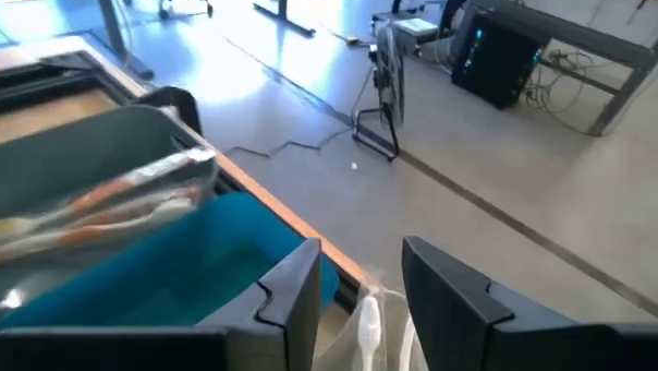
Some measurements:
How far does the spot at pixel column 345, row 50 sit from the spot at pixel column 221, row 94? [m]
Approximately 1.126 meters.
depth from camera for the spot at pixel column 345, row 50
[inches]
Roughly 107.5 inches from the viewpoint.
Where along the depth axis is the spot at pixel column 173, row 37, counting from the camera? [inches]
Roughly 98.8 inches.
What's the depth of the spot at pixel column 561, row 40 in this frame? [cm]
About 214.9 centimeters.
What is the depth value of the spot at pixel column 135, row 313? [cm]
The spot at pixel column 135, row 313 sits about 27.8 centimeters away.
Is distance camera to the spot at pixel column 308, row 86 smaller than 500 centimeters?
Yes.
